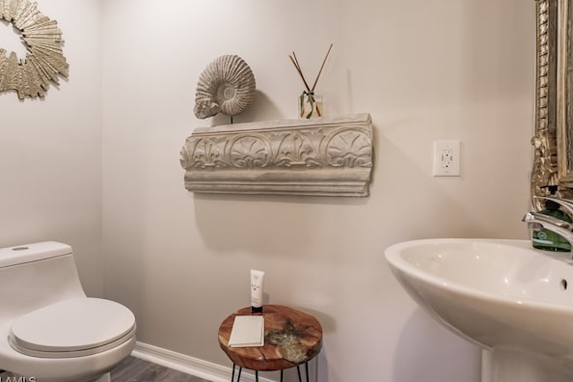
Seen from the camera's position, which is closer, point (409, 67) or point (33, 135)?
point (409, 67)

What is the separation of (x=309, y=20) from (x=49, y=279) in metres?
1.56

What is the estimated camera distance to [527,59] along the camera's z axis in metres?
1.01

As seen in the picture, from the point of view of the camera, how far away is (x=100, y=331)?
106 cm

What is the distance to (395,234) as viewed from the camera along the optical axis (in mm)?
1165

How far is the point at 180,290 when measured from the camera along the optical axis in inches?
61.0

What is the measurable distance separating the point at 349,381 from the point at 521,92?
1.21m

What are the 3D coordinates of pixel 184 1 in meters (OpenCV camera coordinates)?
(-0.51, -0.94, 1.51)

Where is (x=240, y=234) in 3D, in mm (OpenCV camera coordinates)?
(-211, 201, 1412)

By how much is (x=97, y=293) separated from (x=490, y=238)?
1.94m

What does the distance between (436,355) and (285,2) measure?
150cm

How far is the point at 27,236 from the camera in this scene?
4.69 feet

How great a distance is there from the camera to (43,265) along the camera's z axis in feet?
4.26

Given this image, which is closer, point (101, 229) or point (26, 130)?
point (26, 130)

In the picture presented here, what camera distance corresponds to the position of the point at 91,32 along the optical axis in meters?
1.68

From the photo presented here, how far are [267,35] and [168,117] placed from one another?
64 cm

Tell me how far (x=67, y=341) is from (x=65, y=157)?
3.23ft

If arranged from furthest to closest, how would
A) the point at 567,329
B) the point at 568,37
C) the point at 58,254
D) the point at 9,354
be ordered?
the point at 58,254
the point at 9,354
the point at 568,37
the point at 567,329

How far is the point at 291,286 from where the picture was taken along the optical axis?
1329mm

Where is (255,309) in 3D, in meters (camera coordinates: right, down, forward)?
(-0.12, 0.46, 1.21)

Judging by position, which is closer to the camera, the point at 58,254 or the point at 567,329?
the point at 567,329

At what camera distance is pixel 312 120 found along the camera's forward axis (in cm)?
121

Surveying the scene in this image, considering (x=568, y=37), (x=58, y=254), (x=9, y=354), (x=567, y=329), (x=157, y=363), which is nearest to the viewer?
(x=567, y=329)
